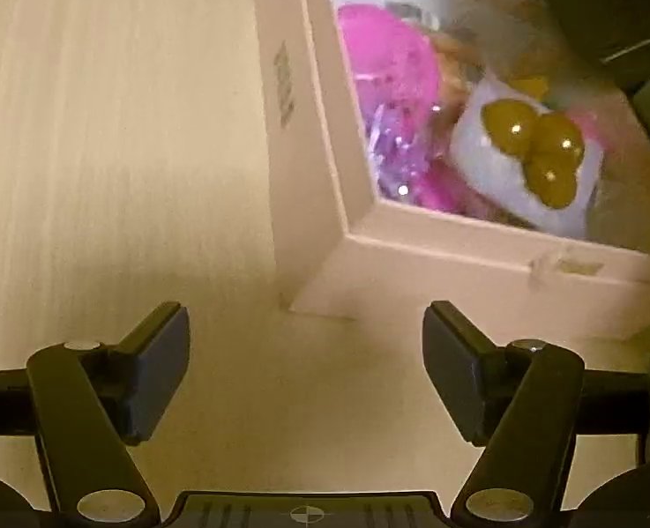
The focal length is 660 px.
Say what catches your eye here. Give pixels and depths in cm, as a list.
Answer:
- bright pink toy [385, 54]: 28.6 cm

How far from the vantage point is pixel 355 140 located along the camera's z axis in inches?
8.52

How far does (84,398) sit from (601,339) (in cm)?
28.4

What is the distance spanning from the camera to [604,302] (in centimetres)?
27.9

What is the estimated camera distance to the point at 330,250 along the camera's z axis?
0.722ft

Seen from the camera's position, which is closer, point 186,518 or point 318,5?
point 186,518

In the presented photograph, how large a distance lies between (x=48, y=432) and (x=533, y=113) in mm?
281

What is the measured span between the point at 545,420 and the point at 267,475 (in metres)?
0.14

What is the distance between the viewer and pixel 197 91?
0.28 metres

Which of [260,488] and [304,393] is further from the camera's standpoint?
[304,393]

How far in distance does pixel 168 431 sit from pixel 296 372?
0.05 meters

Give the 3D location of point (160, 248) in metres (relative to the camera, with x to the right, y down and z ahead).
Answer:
(-0.058, -0.005, 0.233)

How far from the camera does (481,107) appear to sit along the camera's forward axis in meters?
0.30

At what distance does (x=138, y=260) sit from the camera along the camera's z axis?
22.7cm

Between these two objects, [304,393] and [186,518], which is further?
[304,393]

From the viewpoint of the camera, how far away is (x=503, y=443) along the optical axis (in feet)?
0.26

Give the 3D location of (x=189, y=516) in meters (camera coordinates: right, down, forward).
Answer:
(-0.014, 0.026, 0.065)

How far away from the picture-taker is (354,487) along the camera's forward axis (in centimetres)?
21.7
